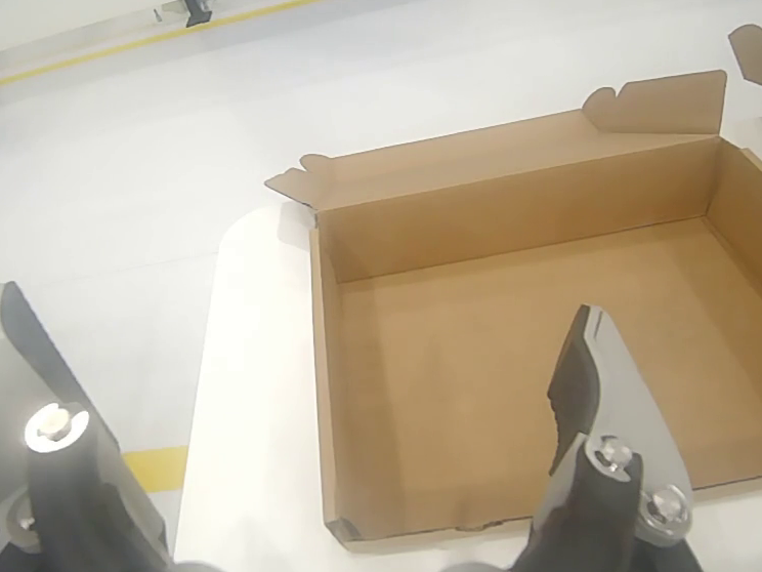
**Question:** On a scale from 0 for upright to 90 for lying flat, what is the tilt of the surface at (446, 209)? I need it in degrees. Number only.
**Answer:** 16

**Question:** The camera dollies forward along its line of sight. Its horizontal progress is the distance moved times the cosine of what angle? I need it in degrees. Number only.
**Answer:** 50

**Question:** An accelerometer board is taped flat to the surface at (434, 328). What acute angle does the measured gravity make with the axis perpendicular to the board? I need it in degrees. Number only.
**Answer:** 2

